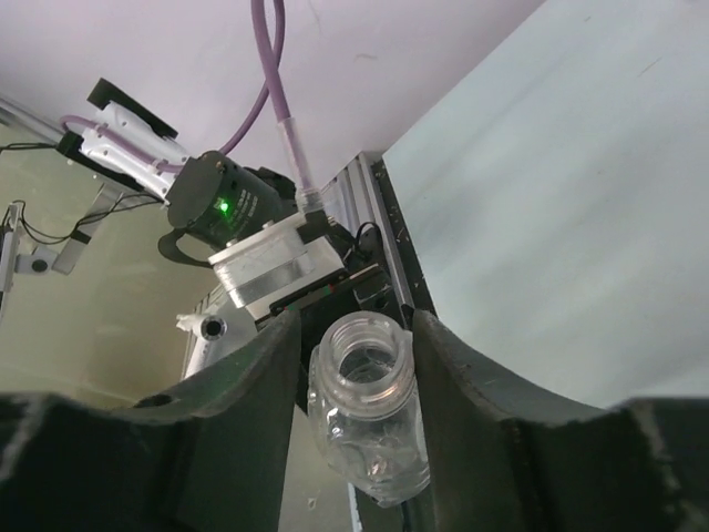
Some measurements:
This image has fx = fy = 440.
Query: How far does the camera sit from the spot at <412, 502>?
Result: Looks like 0.398 meters.
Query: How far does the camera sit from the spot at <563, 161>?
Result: Looks like 0.456 meters.
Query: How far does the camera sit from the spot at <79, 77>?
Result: Looks like 0.643 meters.
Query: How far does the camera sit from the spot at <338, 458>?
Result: Looks like 0.167 meters.
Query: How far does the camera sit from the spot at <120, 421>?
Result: Looks like 0.042 meters.
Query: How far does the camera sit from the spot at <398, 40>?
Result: Looks like 0.667 meters.
